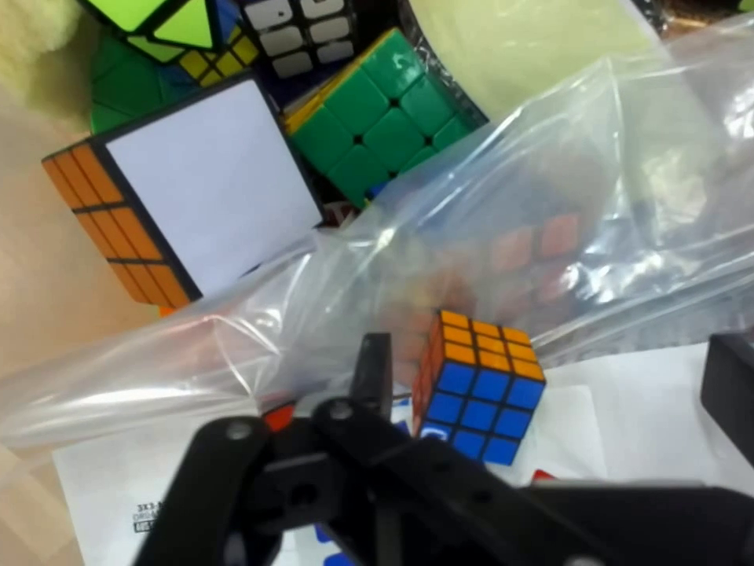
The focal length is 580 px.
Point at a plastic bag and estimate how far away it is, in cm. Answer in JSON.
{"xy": [737, 170], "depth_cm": 17.8}
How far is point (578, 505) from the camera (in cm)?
9.0
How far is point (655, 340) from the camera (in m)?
0.18
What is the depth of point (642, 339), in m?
0.18
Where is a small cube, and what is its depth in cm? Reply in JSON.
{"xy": [479, 382], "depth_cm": 15.3}
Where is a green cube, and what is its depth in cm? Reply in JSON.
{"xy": [357, 103], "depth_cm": 20.9}
